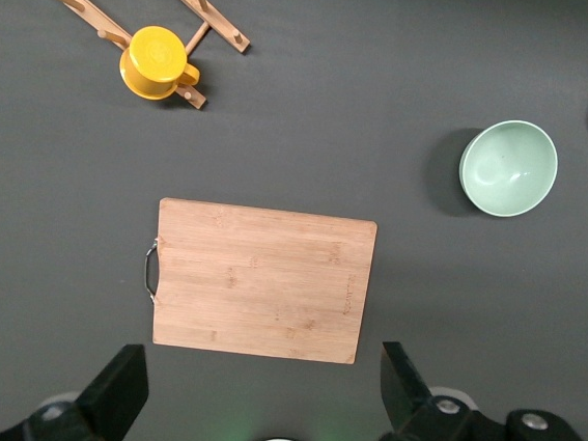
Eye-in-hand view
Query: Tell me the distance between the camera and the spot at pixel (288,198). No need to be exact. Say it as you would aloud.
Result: sixty-two centimetres
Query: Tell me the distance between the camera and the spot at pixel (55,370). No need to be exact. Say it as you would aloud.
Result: sixty-seven centimetres
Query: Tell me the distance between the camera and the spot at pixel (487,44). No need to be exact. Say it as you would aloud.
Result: fifty-eight centimetres
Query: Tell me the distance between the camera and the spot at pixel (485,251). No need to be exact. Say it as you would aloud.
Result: sixty-four centimetres
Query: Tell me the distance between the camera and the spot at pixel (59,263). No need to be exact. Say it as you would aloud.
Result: sixty-three centimetres
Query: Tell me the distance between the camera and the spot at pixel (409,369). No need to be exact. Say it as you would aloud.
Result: thirteen centimetres
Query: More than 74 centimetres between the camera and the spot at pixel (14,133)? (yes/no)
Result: no
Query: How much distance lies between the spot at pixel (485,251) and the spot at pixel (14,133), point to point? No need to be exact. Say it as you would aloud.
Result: seventy-five centimetres
